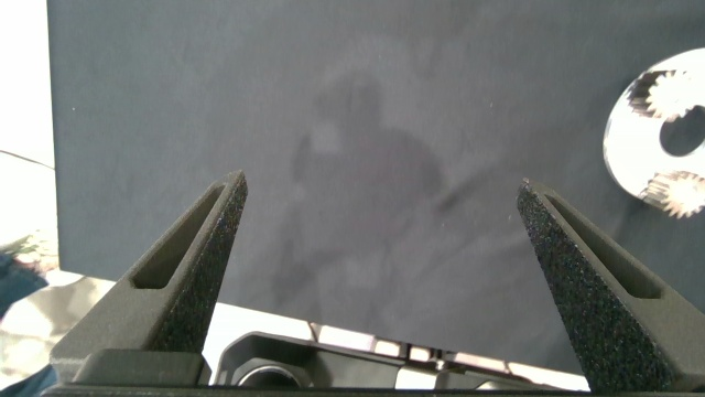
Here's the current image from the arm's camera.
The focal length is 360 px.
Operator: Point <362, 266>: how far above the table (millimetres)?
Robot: 0 millimetres.
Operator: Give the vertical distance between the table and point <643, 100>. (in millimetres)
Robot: 22 millimetres.
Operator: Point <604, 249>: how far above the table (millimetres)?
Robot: 261 millimetres.
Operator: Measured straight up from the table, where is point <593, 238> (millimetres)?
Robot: 257 millimetres.
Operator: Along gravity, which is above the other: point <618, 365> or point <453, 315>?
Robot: Point <618, 365>.
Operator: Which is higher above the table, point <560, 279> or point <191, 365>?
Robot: Point <191, 365>.
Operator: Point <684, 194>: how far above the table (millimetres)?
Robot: 29 millimetres.
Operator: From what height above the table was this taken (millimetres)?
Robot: 346 millimetres.
